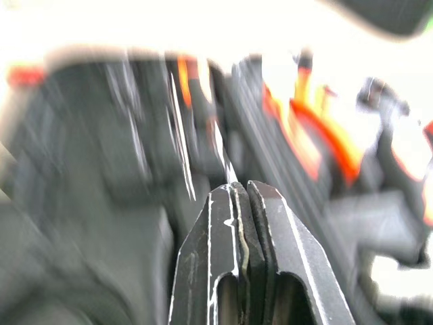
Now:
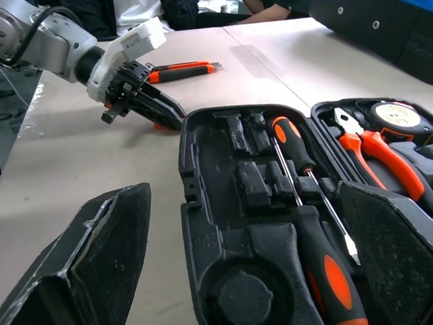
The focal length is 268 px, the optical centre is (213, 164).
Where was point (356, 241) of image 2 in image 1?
on the gripper
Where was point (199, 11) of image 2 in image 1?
out of view
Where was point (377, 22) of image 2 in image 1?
out of view
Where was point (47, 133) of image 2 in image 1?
out of view
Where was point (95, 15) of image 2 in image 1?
out of view
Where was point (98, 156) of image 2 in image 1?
out of view
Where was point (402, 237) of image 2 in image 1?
on the gripper
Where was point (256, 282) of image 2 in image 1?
out of view
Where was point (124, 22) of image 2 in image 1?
out of view
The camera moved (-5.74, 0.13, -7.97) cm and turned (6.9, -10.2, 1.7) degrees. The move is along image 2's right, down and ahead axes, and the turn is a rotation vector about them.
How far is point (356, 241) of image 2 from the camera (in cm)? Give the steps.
Same point in image 1: it moves with the camera, so can't triangulate
Depth by eye ≈ 8.8 cm
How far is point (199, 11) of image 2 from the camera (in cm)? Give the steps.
Same point in image 1: out of view, so can't triangulate
Depth by eye ≈ 104.5 cm
